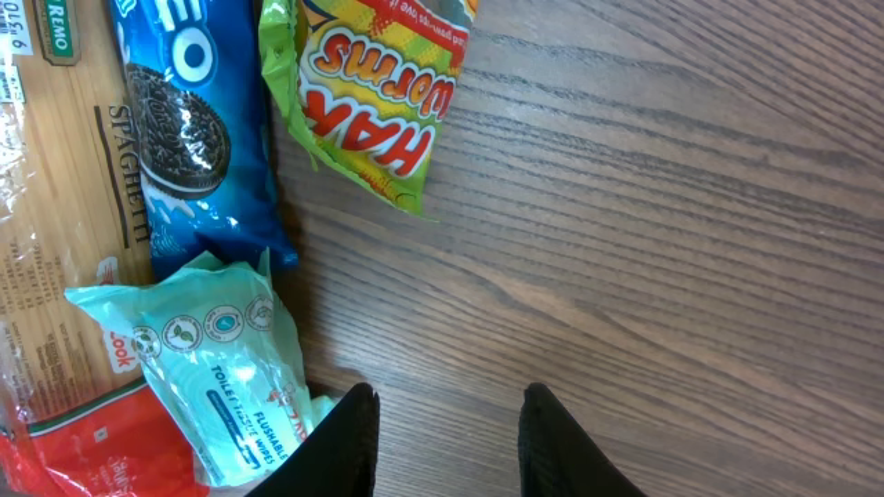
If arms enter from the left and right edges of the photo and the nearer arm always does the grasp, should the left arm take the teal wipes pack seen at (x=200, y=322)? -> yes
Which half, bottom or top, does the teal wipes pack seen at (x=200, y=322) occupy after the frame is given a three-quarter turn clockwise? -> bottom
